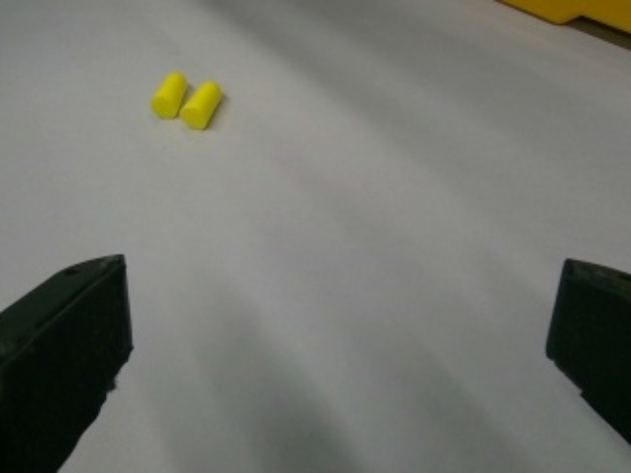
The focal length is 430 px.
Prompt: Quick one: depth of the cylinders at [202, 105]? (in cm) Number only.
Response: 19.1

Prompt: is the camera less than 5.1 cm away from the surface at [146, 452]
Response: nope

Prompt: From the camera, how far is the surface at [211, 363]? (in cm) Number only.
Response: 13.3

